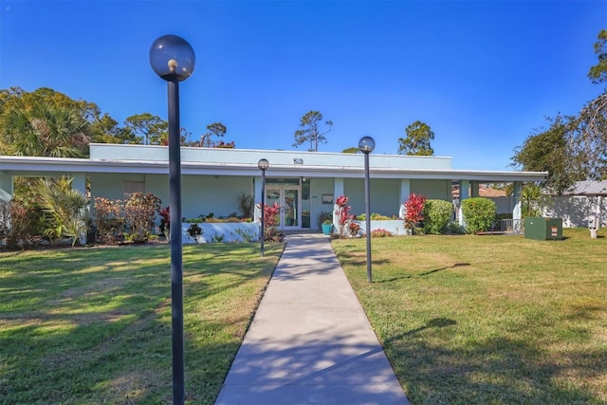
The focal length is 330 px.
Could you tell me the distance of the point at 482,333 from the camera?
3.93 meters

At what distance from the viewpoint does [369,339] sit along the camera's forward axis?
381 centimetres

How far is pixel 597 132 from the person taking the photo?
37.2ft

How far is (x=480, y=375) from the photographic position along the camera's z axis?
9.70 feet

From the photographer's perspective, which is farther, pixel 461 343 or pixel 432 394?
pixel 461 343

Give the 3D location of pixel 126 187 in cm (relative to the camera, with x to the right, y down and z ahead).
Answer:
(-832, -71, 1542)

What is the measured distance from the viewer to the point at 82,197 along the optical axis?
38.0ft

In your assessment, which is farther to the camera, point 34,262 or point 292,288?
point 34,262

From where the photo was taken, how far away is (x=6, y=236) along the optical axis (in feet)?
34.5

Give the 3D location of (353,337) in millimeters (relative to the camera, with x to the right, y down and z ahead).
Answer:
(587, 1588, 3867)

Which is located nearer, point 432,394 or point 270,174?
point 432,394

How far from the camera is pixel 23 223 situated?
10.6m

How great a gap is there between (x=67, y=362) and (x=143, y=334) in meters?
0.81

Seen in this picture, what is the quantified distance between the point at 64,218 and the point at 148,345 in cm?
1005

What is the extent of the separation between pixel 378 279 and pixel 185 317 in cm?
382

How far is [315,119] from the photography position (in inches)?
1732

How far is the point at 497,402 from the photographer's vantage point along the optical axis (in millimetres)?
2543

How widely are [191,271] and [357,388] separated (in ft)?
18.2

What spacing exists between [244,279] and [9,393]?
417 cm

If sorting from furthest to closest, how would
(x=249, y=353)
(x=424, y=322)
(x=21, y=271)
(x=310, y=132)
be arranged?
(x=310, y=132), (x=21, y=271), (x=424, y=322), (x=249, y=353)

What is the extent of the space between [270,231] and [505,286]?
834cm

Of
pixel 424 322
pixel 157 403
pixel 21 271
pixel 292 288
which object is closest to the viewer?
pixel 157 403

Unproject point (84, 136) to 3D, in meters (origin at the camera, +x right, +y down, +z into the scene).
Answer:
(-12.15, -3.69, 18.23)
